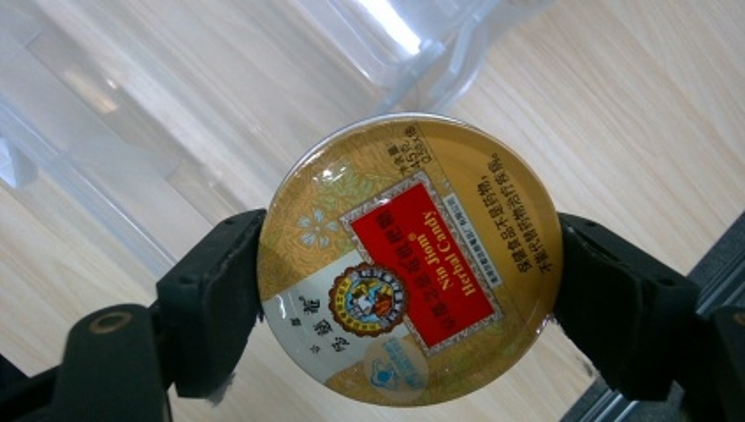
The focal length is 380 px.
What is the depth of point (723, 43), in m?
0.31
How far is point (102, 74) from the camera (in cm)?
25.0
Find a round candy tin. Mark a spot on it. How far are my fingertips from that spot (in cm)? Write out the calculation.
Where the fingertips would meet: at (402, 233), depth ≈ 11.2 cm
Round candy tin: at (410, 247), depth ≈ 7.3 cm
Forward = object depth − fingertip depth = 7.3 − 11.2 = -3.9 cm
Right of the fingertips ≈ -0.1 cm
Down from the fingertips ≈ 0.0 cm
Total distance = √(forward² + right² + down²) = √((-3.9)² + (-0.1)² + 0.0²) = 3.9 cm
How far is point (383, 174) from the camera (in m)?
0.07
